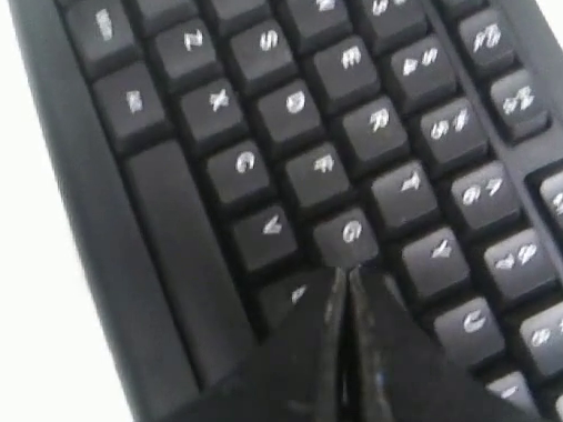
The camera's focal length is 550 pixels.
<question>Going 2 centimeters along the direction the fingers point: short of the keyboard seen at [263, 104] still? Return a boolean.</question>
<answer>True</answer>
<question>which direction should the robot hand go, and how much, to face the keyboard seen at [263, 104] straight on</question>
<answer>Left 2.2 centimeters / up 4.1 centimeters.</answer>
